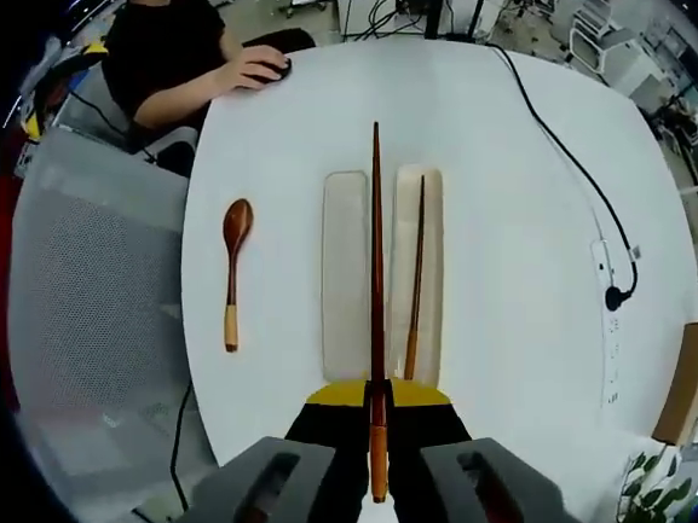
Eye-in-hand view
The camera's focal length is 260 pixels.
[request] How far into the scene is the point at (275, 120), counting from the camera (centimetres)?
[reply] 32.9 centimetres.
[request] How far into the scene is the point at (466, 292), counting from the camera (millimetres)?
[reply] 254 millimetres.
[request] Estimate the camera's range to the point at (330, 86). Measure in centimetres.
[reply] 33.4 centimetres.
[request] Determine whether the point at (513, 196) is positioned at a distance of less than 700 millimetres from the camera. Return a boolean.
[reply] True
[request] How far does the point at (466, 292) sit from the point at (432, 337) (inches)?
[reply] 2.4 inches.
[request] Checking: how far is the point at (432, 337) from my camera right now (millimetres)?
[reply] 239 millimetres.
